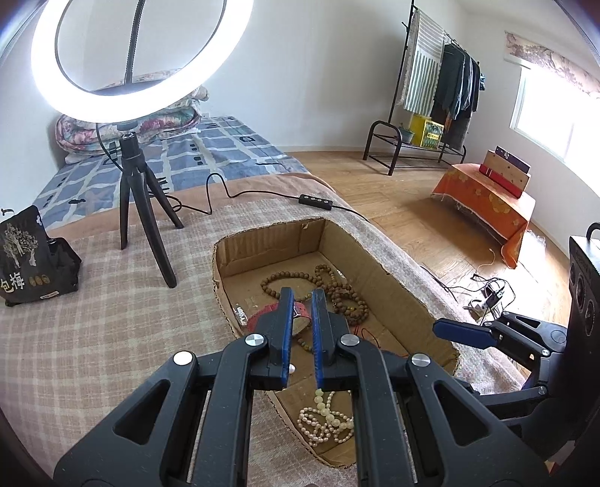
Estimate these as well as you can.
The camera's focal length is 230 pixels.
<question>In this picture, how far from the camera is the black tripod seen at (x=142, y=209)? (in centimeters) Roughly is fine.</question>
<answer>24 centimeters</answer>
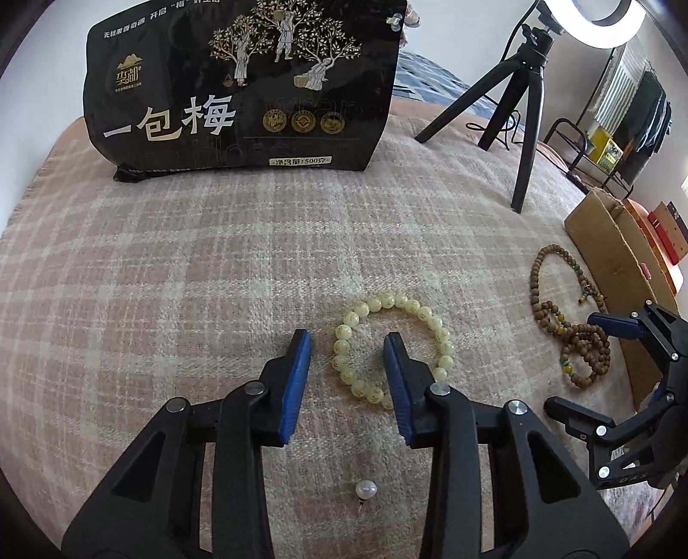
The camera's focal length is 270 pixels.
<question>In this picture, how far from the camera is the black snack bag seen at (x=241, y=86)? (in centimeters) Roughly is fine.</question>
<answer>13 centimeters</answer>
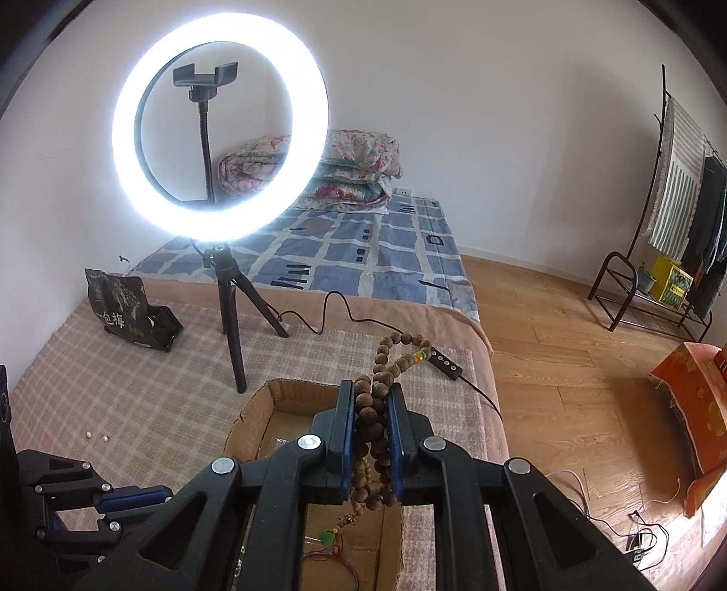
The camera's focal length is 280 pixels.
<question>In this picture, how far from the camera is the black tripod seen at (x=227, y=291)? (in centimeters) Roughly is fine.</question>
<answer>34 centimeters</answer>
